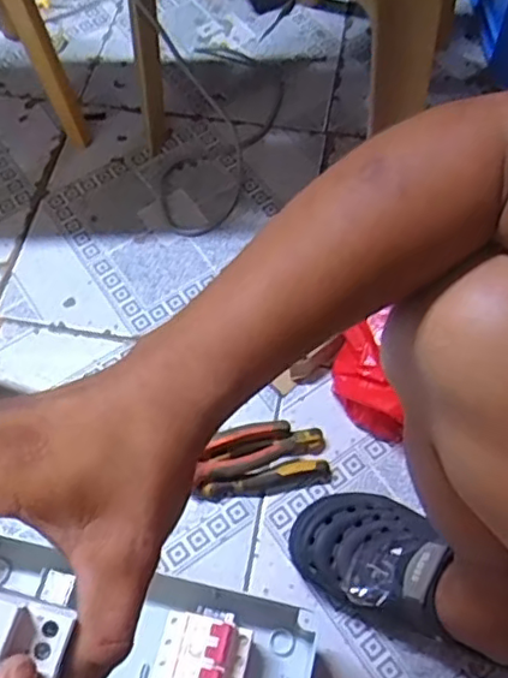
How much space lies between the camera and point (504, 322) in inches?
13.60

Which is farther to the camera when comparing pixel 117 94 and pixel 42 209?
pixel 117 94

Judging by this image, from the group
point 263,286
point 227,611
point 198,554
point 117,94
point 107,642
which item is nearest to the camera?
point 107,642

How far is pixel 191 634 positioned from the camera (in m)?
0.61

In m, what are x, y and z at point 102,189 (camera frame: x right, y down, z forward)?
(-0.225, -0.223, 1.045)

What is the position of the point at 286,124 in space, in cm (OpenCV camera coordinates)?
(5.2, -34.1, 110.5)

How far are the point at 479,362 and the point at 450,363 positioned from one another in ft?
0.05

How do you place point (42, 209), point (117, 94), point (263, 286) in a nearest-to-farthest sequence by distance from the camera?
point (263, 286), point (42, 209), point (117, 94)

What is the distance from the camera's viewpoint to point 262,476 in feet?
2.66

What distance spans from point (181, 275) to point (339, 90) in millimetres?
422

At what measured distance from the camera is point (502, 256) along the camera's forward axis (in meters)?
0.36

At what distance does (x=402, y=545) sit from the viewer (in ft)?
2.33

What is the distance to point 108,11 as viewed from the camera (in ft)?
4.09

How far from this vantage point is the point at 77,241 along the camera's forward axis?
100.6 centimetres

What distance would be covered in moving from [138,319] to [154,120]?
32.4cm

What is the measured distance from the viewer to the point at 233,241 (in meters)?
0.99

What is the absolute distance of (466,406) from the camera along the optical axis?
361 millimetres

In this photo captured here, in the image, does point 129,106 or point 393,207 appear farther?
point 129,106

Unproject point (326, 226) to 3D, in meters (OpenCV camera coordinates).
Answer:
(0.035, -0.054, 0.336)

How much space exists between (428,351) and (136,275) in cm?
66.7

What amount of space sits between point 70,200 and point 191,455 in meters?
0.82

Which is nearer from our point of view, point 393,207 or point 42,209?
point 393,207

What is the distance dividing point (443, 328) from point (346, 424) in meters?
0.50
